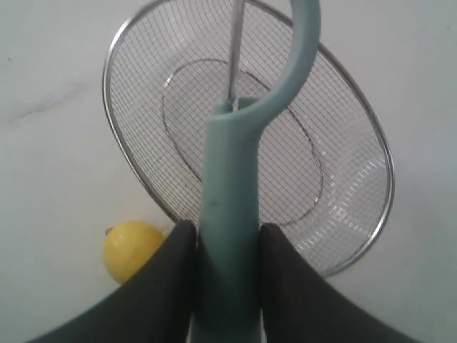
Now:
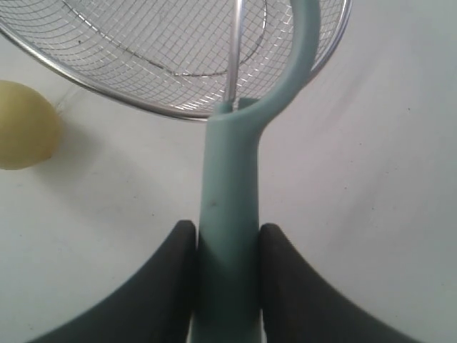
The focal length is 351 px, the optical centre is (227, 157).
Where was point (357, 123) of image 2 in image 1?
[369, 272]
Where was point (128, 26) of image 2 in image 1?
hidden
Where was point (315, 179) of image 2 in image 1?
hidden
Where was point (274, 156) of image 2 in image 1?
hidden
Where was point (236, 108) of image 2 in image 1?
moved
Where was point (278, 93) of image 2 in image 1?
moved
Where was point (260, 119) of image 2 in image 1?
moved
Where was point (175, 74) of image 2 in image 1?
hidden
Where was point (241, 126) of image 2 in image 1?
moved
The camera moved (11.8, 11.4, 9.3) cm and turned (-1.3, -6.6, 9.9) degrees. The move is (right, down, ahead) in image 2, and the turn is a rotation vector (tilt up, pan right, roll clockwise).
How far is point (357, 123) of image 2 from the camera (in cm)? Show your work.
Same point in image 1: (369, 272)
Lens distortion: small
Corrected for the turn = (369, 272) rotated by (1.3, 6.6, -9.9) degrees = (436, 239)
Shift in y = 239 - 123 = 116 px
Pixels from centre = 239 - 157 = 82 px
Depth = (focal length * move down - pixels from centre * move ahead) / shift = (351 * 11.4 - 82 * 9.3) / 116 = (4001.4 - 762.6) / 116 = 3238.8 / 116 = 27.9 cm
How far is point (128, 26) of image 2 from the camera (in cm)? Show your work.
Same point in image 1: hidden, so can't triangulate
Depth ~ 27.9 cm
